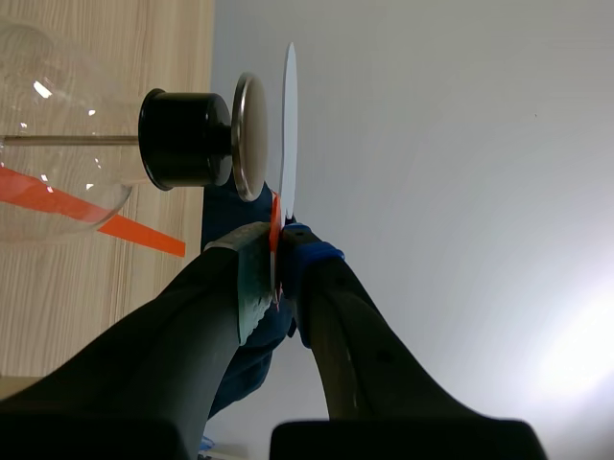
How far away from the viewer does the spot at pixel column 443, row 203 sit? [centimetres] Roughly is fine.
109 centimetres
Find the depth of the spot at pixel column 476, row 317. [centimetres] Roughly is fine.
131 centimetres
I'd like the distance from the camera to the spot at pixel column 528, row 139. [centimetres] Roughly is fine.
100 centimetres
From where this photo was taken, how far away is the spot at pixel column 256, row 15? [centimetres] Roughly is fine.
88 centimetres
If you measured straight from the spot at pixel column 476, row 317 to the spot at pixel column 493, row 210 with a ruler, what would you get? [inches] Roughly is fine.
17 inches
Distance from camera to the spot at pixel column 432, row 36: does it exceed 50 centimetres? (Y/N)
Y
